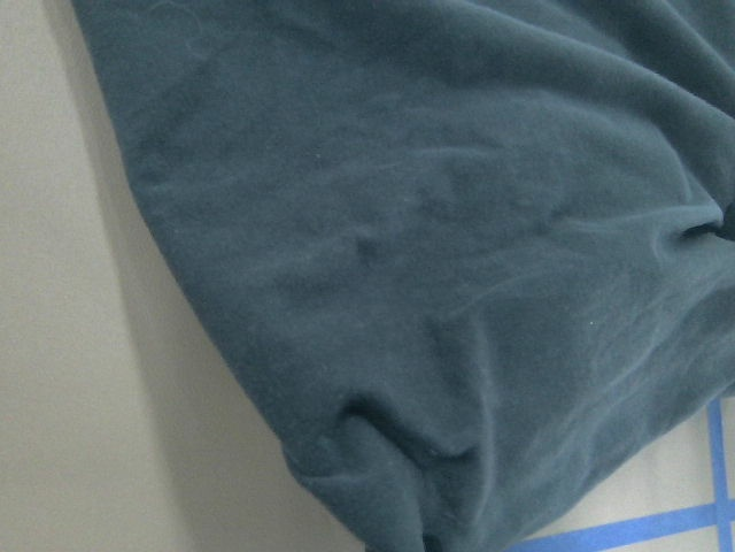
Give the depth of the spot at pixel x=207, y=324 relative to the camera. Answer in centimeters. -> 16.4 cm
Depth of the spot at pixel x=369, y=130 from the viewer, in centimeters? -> 19.0 cm
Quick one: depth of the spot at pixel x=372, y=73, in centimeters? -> 19.6 cm
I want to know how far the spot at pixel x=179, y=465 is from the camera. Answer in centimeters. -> 16.0 cm
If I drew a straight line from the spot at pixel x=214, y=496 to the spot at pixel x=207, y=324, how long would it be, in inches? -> 2.1 in
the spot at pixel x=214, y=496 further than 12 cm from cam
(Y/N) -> Y
